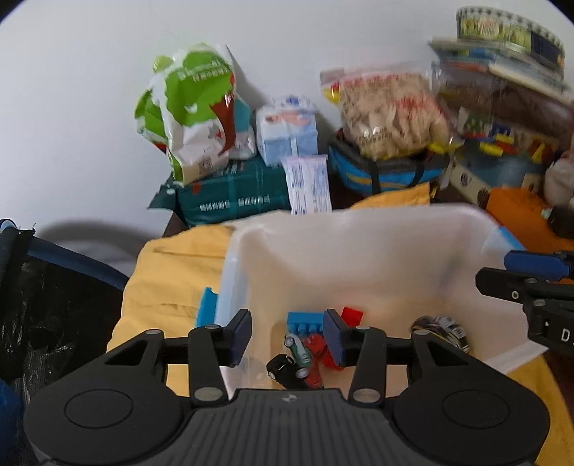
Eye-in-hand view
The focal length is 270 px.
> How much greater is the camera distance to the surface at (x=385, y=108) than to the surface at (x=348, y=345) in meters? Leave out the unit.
0.296
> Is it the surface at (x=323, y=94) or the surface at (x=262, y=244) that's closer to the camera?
surface at (x=262, y=244)
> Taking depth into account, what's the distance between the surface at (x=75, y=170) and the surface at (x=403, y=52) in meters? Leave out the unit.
0.801
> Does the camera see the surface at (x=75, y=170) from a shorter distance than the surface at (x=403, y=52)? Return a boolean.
false
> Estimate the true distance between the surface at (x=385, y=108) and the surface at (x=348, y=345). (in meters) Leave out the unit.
0.438
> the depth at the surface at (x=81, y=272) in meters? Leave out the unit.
0.452
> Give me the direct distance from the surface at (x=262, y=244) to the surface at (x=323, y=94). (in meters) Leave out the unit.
0.429
